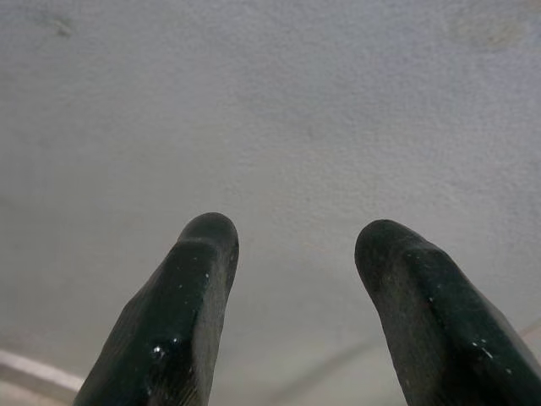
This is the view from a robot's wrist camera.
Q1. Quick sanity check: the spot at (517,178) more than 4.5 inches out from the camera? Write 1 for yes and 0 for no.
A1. 1

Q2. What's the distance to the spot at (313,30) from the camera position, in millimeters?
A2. 198 millimeters

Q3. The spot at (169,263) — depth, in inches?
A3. 2.7 inches

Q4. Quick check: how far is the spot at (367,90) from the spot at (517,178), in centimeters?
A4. 12.3 centimeters

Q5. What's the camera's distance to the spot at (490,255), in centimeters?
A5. 27.9 centimeters

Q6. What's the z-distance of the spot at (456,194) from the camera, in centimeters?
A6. 24.9 centimeters

